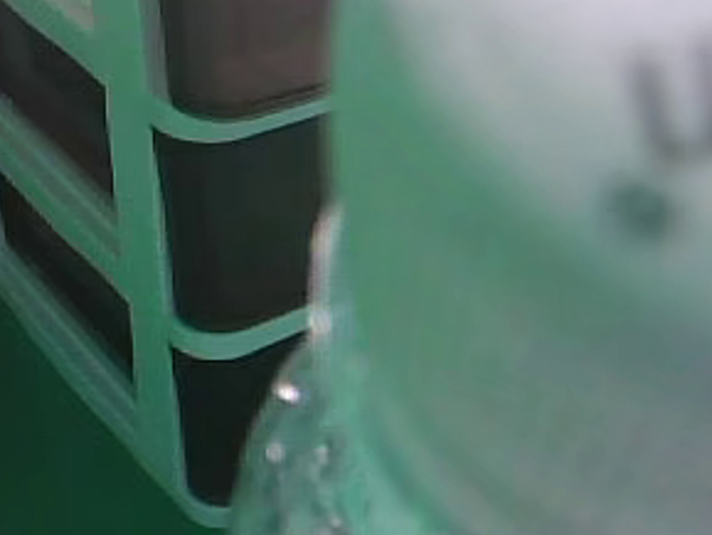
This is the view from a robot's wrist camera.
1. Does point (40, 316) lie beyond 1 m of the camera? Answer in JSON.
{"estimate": false}
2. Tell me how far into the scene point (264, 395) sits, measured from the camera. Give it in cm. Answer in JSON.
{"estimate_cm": 48.0}
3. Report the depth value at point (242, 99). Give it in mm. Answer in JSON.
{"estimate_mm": 402}
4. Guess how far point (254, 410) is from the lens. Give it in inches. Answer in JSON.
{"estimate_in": 19.0}
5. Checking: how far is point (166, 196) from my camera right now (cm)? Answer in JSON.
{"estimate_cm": 42.3}
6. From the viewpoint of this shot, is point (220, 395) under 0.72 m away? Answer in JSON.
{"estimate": true}
